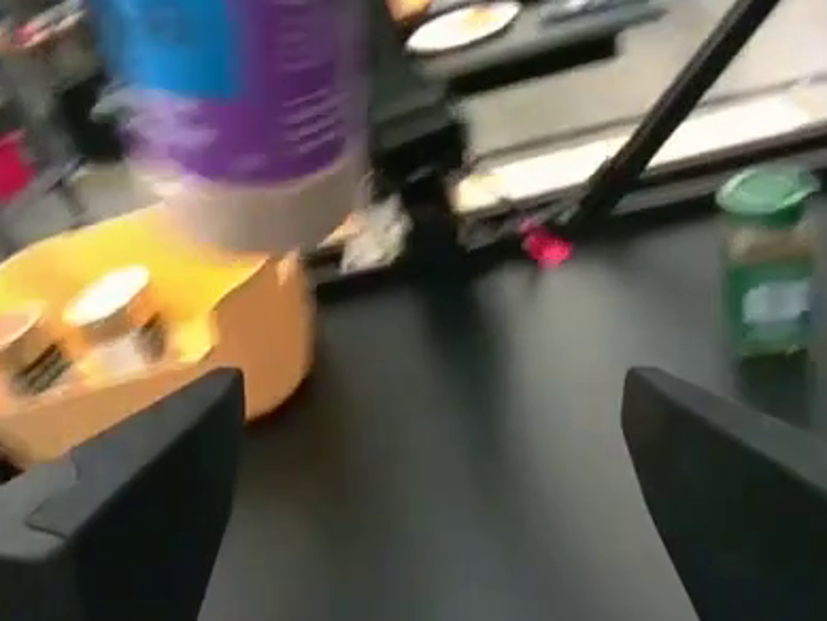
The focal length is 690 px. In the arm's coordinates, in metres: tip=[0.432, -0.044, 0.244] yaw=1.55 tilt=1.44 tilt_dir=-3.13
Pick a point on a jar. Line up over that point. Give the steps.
Jar: at (230, 56)
Going straight down, the gripper lands: below the picture
Offset right in the picture ≈ -0.021 m
Offset up in the picture ≈ 0.032 m
Picture right, in the arm's axes = (cos(yaw), sin(yaw)) = (cos(1.55), sin(1.55)) = (0.021, 1.000)
Picture up, in the arm's axes = (-sin(yaw), cos(yaw)) = (-1.000, 0.021)
Move = offset right × picture right + offset up × picture up = -0.021 × (0.021, 1.000) + 0.032 × (-1.000, 0.021) = (-0.032, -0.020) m
Target = tip + move = (0.432, -0.044) + (-0.032, -0.020) = (0.400, -0.064) m
Length of the move = √((-0.032)² + (-0.020)²) = 0.038 m
Already lined up (within 0.02 m)? 0.038 ≥ 0.02, so no
